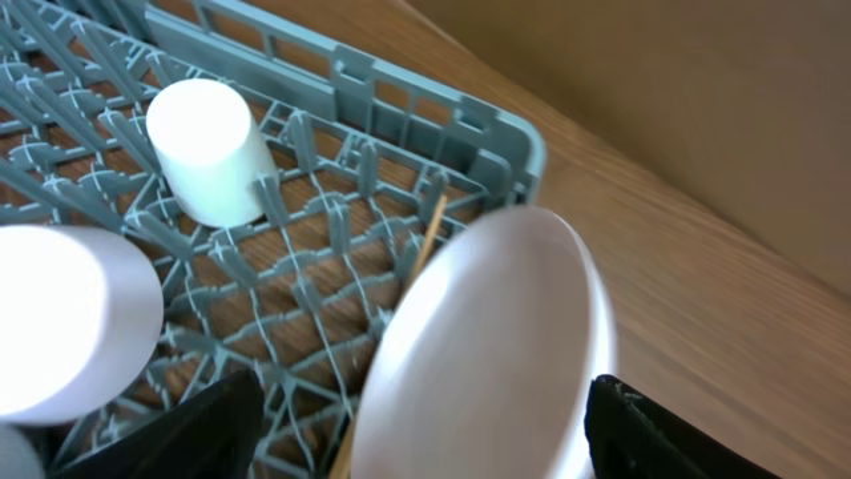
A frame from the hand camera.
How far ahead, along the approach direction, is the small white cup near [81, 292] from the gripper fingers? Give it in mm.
Close to 123mm.
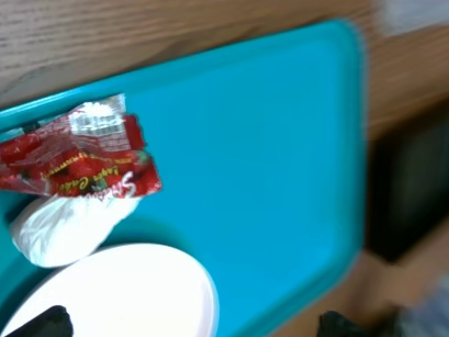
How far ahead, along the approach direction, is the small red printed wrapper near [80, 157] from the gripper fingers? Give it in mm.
Close to 125mm.
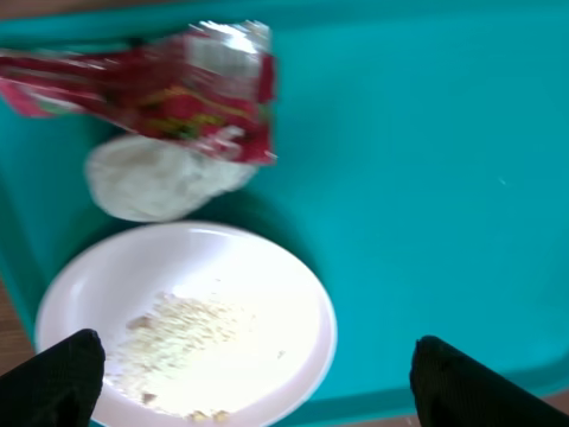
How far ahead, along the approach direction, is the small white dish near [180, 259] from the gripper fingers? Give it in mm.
Close to 124mm.
